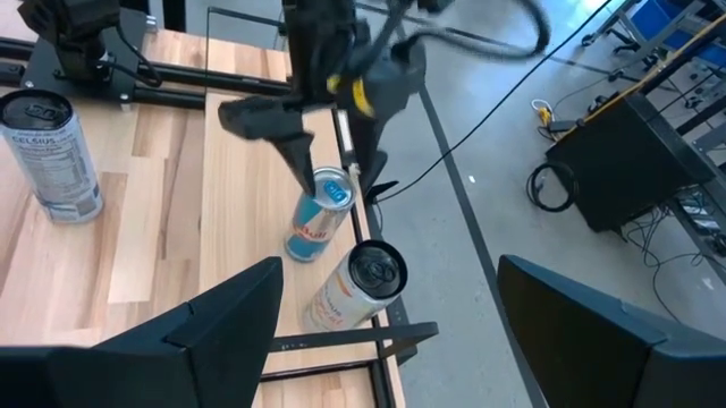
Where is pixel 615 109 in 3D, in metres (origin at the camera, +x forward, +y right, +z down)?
(1.965, 1.377, -0.520)

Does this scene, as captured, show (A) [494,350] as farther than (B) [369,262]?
Yes

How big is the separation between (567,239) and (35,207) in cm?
225.6

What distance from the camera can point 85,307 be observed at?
393 millimetres

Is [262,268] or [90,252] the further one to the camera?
[90,252]

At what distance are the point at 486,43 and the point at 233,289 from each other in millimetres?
3187

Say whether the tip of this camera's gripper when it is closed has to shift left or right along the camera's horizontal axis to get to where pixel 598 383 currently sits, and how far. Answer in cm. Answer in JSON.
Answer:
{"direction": "right", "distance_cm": 3.4}

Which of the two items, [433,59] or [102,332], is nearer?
[102,332]

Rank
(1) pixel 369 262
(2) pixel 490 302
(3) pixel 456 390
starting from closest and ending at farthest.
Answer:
1. (1) pixel 369 262
2. (3) pixel 456 390
3. (2) pixel 490 302

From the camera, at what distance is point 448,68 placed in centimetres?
261.4

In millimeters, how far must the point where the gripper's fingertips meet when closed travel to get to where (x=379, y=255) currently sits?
214

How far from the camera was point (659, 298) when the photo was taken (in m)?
2.07

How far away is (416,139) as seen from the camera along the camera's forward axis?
81.78 inches

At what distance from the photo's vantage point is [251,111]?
0.27 meters

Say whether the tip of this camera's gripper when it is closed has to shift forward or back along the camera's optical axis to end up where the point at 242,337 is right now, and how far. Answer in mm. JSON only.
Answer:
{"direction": "back", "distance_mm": 31}

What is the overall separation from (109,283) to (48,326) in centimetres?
6.4

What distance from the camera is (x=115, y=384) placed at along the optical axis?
0.145 feet

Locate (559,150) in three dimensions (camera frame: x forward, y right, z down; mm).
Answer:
(2256, 1232, -343)

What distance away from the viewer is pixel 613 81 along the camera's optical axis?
11.635 feet

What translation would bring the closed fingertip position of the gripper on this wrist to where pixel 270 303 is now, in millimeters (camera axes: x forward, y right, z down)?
(-15, -33, 6)

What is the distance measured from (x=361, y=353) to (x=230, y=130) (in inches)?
11.44

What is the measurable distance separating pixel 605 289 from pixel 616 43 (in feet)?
10.84

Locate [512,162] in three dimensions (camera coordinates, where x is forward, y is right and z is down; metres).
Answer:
(2.274, 0.942, -0.267)

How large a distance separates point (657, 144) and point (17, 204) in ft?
7.85

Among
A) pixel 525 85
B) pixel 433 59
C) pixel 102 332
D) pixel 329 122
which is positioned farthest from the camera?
pixel 525 85

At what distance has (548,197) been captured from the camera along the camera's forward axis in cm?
217.5

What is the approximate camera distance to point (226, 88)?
0.61 m
